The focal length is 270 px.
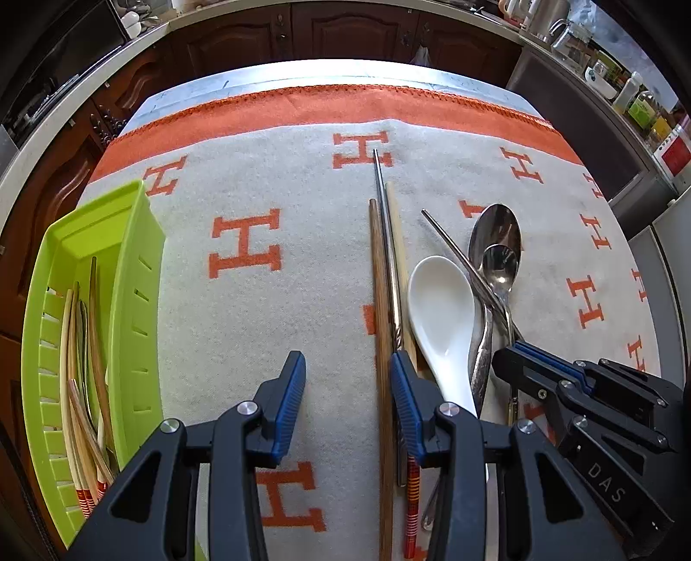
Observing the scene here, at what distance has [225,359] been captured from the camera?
0.418ft

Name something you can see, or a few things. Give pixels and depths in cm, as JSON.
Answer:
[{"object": "cream blanket", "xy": [242, 337], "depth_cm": 13.3}, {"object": "metal chopstick", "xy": [385, 216], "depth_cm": 16.3}, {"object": "white ceramic spoon", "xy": [441, 302], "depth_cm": 13.8}, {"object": "brown wooden chopstick", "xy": [378, 281], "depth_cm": 14.7}, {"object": "lime green slotted tray", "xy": [130, 259], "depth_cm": 10.4}]

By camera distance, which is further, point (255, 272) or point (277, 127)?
point (277, 127)

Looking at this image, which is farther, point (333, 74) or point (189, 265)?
point (333, 74)

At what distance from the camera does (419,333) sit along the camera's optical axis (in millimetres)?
130

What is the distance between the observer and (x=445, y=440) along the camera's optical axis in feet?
0.223

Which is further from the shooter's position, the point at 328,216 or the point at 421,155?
the point at 421,155

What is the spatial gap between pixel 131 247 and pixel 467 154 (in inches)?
10.37

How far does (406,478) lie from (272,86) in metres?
0.373

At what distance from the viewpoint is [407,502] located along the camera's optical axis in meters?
0.105

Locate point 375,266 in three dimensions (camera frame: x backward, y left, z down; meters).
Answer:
(-0.150, -0.018, -0.015)

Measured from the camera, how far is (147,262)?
124 millimetres

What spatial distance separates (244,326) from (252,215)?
0.072 meters

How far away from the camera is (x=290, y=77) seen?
0.243 m

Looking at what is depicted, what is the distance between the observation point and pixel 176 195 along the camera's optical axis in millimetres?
164

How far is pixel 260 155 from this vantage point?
18.0 centimetres

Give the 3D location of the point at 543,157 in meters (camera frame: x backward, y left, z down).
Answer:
(-0.223, -0.243, -0.165)

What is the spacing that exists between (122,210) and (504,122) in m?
0.402
